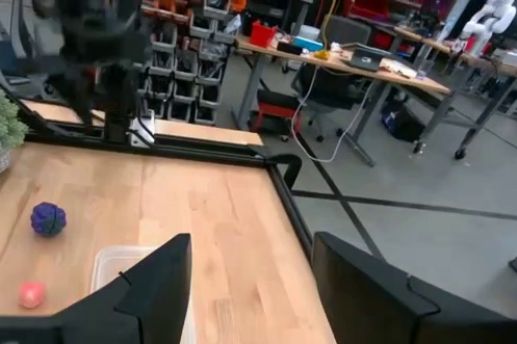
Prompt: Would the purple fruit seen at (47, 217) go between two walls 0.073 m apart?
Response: yes

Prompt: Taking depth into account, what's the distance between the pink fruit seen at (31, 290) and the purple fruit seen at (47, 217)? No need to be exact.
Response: Around 0.12 m.

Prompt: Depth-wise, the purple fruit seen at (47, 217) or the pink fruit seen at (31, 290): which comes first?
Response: The pink fruit is closest.

